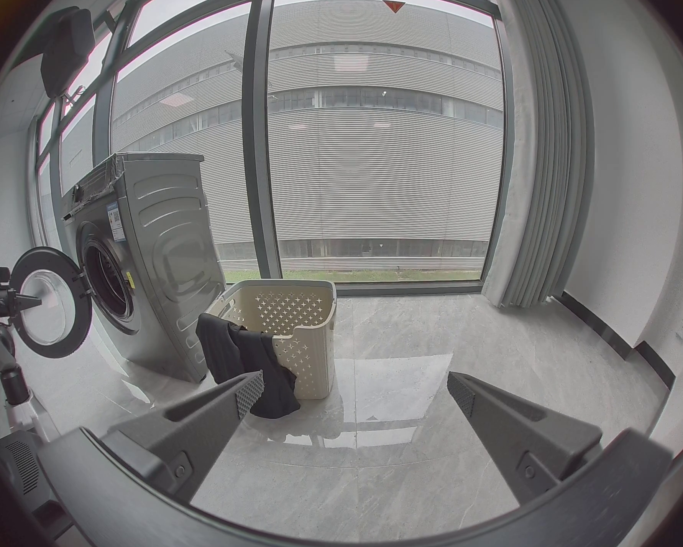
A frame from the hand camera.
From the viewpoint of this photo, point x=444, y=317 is 1021 millimeters away.
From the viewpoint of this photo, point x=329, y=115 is 885 millimeters away.
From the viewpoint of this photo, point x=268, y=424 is 531 millimeters away.
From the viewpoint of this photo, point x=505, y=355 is 714 millimeters away.
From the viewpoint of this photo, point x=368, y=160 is 992 millimeters away.
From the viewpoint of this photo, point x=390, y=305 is 1156 millimeters away.
